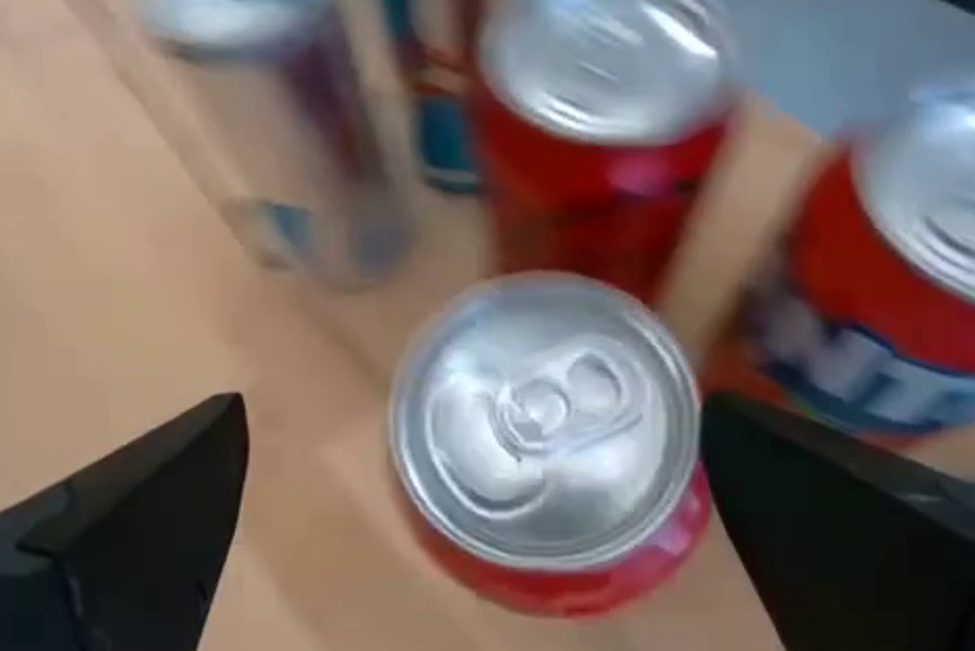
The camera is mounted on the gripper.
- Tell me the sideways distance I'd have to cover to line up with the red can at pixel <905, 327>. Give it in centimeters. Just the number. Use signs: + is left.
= -8.3
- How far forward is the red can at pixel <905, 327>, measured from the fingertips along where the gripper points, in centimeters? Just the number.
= 2.3
